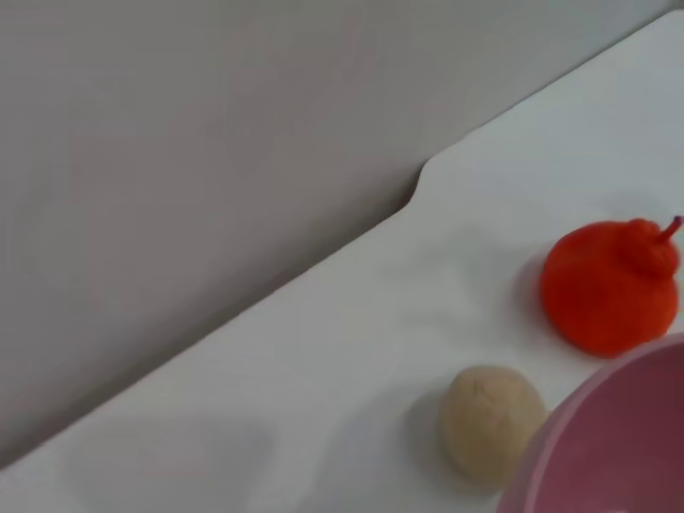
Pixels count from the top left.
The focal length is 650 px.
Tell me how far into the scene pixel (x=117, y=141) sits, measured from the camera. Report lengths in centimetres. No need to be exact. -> 29 centimetres.
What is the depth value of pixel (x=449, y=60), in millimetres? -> 435 millimetres.
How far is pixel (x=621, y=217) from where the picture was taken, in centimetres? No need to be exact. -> 49 centimetres.
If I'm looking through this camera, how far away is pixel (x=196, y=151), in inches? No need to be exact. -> 13 inches.
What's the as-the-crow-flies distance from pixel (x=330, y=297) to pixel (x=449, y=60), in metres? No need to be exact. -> 0.18 metres.
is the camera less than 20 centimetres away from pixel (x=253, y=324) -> No.
